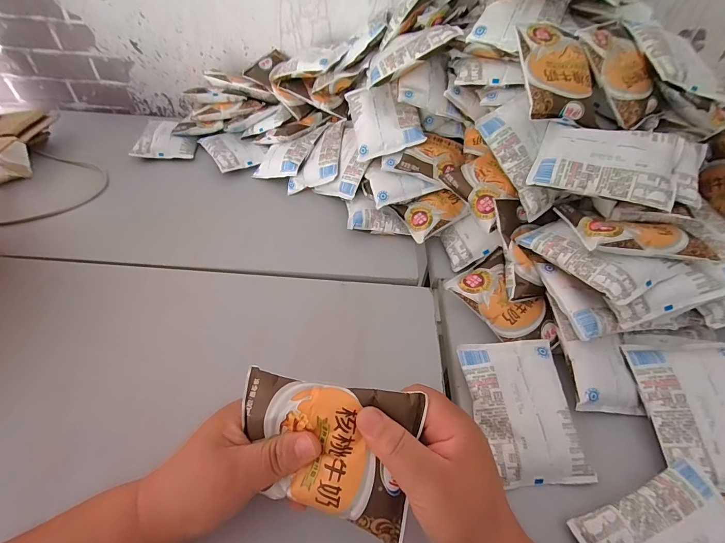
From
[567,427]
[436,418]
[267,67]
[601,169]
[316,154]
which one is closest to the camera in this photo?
[436,418]

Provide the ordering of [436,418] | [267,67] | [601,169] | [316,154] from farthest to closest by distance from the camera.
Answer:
[267,67] > [316,154] > [601,169] > [436,418]

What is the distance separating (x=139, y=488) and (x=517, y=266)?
1.278 feet

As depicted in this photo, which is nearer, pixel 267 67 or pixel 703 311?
pixel 703 311

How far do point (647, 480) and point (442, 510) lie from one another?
0.228m

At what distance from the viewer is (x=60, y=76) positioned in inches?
26.56

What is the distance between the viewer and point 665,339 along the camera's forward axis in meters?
0.376

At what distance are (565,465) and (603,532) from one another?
49 mm

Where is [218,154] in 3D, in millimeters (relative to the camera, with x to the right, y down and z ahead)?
(-238, -195, 575)

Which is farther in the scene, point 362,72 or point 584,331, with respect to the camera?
point 362,72

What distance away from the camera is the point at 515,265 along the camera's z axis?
391mm

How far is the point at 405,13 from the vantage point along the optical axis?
1.525 ft

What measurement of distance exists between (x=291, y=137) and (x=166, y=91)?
1.055ft

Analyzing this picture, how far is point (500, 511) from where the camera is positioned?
0.199 metres

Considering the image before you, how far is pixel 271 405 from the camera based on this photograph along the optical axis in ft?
0.766

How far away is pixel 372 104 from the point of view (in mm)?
494

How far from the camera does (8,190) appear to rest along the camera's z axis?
53.5 centimetres

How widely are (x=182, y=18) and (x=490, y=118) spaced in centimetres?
55.5

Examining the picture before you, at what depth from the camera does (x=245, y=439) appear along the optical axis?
0.774ft

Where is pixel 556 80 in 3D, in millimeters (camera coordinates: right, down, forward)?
(211, -207, 376)

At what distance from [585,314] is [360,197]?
0.315m

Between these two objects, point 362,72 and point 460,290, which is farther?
point 362,72

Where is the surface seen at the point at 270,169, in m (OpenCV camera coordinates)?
(-0.149, -0.165, 0.563)
